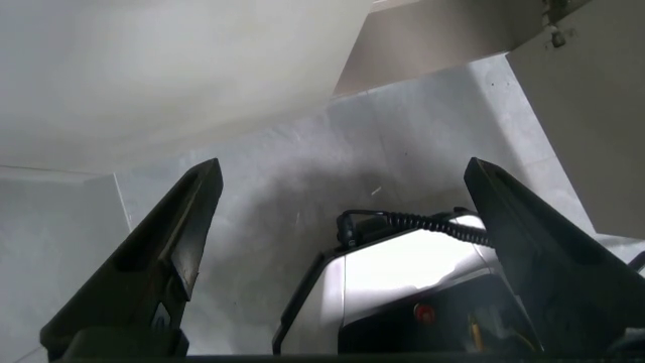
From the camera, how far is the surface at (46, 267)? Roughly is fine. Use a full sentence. From the lens, the surface at (46, 267) is about 45 cm away.
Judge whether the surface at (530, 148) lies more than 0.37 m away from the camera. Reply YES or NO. YES
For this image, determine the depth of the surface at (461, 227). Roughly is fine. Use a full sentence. The distance between the lens and the surface at (461, 227) is 50 cm.
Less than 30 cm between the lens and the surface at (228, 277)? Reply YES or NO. NO
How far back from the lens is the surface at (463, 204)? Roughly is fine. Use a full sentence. The camera sees the surface at (463, 204) at a depth of 76 cm.
